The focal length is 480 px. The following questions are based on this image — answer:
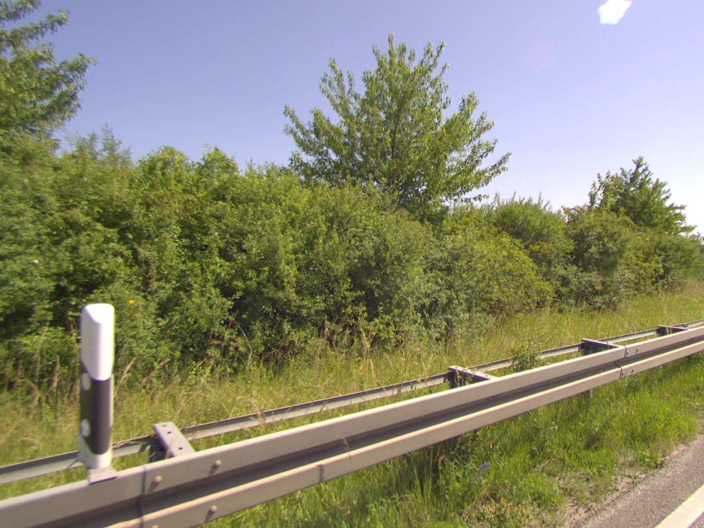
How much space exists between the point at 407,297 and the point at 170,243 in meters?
3.40

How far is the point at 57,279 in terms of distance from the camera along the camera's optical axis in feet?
17.5

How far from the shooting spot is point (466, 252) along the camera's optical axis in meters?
9.21

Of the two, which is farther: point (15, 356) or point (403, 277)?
point (403, 277)

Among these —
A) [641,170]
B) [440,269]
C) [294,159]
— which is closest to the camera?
[440,269]

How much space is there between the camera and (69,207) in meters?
5.47

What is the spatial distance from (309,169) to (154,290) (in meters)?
5.14

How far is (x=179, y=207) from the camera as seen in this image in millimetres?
6980

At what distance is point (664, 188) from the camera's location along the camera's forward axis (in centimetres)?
2326

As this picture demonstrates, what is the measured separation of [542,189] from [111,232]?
40.4 ft

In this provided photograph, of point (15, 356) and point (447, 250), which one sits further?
point (447, 250)

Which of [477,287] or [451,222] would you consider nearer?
[477,287]

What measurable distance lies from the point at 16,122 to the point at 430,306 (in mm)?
6466

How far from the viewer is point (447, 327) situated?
8129 mm

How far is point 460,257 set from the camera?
8.78 metres

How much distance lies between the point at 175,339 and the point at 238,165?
12.1ft

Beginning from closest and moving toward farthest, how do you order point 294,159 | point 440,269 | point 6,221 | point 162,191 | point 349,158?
point 6,221 < point 162,191 < point 440,269 < point 349,158 < point 294,159

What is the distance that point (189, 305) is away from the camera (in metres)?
5.61

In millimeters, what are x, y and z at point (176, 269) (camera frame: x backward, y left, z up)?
(-6258, 2211, -63)

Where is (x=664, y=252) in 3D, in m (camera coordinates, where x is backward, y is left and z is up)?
(-16.81, -11.62, 0.42)

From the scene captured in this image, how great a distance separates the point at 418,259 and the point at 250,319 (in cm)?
294

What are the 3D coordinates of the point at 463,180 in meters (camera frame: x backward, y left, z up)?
(-10.03, -2.41, 1.73)

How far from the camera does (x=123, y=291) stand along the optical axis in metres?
5.46
